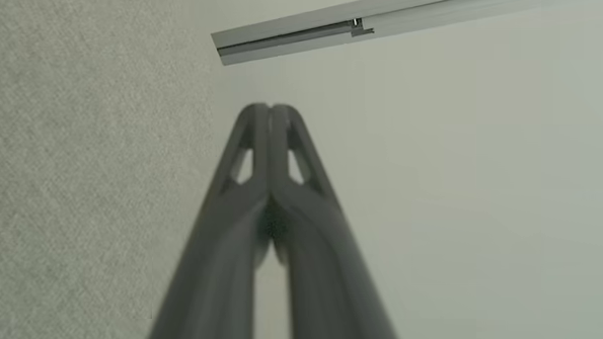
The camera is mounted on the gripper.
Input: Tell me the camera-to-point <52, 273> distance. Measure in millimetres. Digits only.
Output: 217
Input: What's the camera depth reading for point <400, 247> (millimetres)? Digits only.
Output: 1010
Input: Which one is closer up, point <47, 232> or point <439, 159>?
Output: point <47, 232>
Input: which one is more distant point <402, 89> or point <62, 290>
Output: point <402, 89>
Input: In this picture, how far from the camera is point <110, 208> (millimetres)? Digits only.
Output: 257
